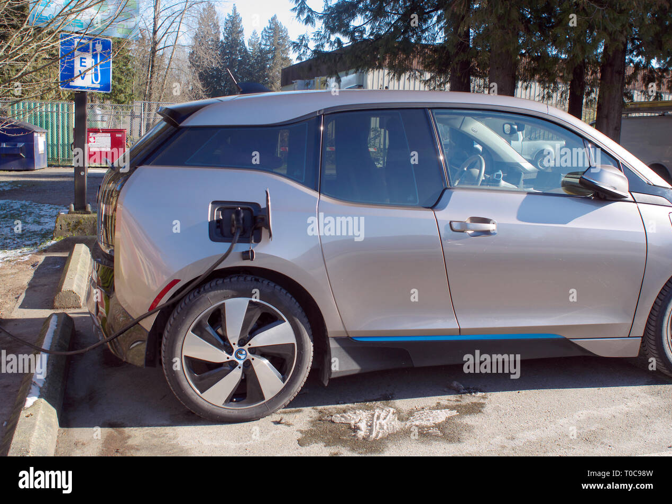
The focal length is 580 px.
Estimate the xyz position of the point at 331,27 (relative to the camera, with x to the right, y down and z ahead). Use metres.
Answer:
(-0.09, -4.78, 12.40)

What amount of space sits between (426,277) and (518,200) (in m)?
0.74

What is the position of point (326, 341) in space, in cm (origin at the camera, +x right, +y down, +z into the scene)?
(-5, 51, 330)

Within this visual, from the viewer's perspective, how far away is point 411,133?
343cm

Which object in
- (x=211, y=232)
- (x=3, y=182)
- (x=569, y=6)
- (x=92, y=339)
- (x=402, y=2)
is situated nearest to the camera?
(x=211, y=232)

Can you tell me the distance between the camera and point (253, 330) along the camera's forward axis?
320 centimetres

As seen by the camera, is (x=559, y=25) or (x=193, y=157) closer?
(x=193, y=157)

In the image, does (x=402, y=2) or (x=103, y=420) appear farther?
(x=402, y=2)

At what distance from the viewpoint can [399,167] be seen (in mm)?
3383

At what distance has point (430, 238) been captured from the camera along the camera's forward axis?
326 centimetres

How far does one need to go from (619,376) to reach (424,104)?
2.31 metres

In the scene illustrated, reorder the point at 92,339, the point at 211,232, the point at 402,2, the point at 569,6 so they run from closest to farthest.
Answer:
the point at 211,232
the point at 92,339
the point at 569,6
the point at 402,2

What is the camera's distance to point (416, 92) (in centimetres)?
357

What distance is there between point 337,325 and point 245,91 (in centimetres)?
178

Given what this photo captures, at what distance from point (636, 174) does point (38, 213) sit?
900 cm

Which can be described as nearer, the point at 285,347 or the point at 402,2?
the point at 285,347

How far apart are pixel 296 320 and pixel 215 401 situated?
623mm

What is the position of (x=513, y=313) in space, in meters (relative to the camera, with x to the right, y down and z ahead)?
(1.04, 0.36, 3.40)

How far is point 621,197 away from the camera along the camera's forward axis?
3.54 m

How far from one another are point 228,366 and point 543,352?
187 cm

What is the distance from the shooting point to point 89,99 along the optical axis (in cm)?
3287

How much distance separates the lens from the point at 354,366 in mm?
3322

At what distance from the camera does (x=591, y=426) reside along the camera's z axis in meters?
3.30
